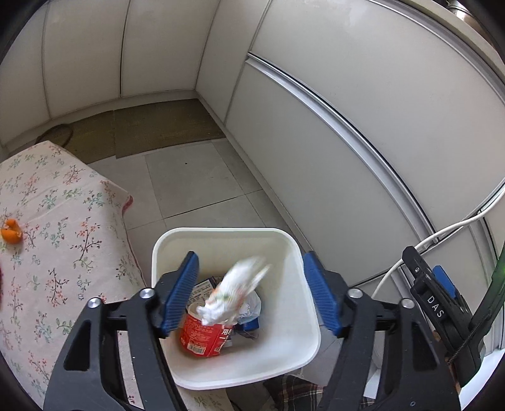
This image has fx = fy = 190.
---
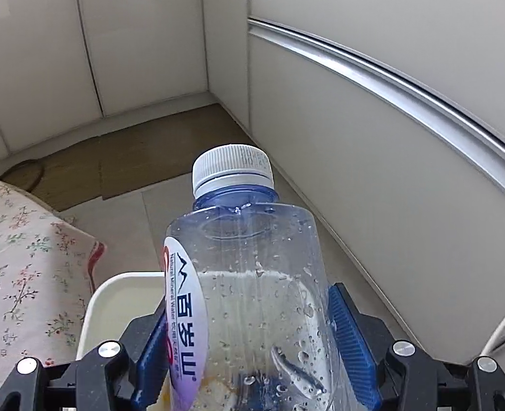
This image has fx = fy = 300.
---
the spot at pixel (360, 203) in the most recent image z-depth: 17.8 inches
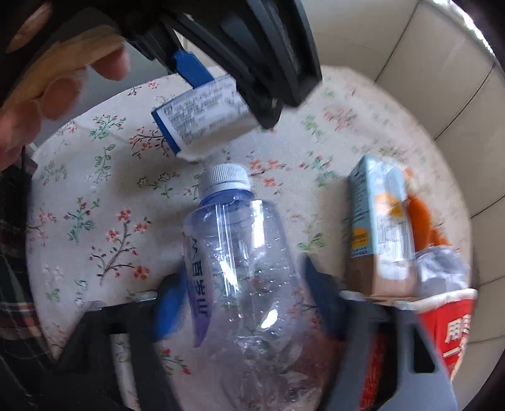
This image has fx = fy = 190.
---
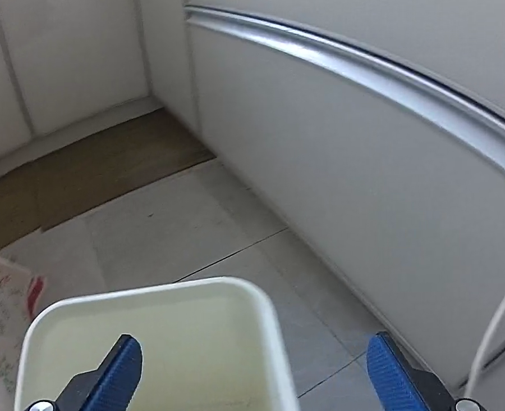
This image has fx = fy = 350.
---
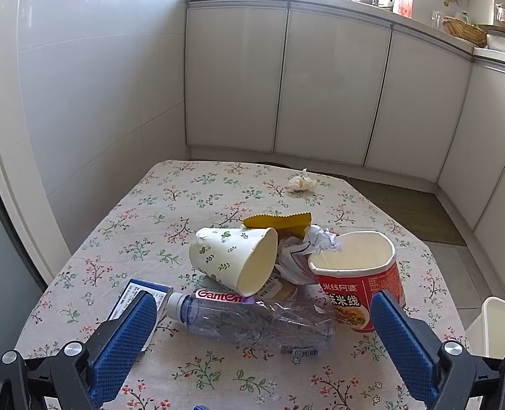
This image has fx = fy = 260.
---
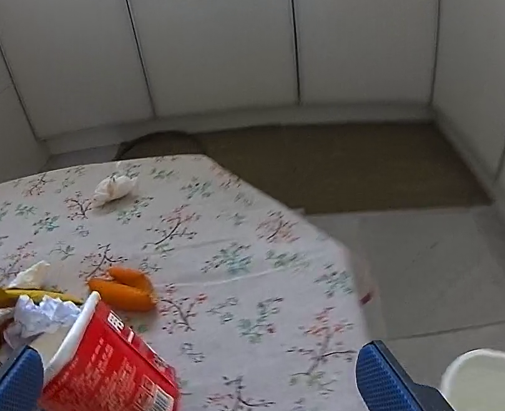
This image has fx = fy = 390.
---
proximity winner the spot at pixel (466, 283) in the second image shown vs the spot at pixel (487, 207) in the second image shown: The spot at pixel (487, 207) in the second image shown
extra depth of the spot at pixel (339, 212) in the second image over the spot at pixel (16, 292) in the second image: 10.0 inches
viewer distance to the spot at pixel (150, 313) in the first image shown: 2.5 inches
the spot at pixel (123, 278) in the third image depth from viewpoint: 4.2 inches
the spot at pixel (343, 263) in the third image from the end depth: 19.3 inches
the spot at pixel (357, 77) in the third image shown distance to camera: 12.1 inches
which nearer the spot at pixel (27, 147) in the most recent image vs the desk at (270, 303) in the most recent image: The desk at (270, 303) in the most recent image
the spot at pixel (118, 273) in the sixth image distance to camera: 14.4 inches
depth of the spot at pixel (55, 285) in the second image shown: 11.6 inches
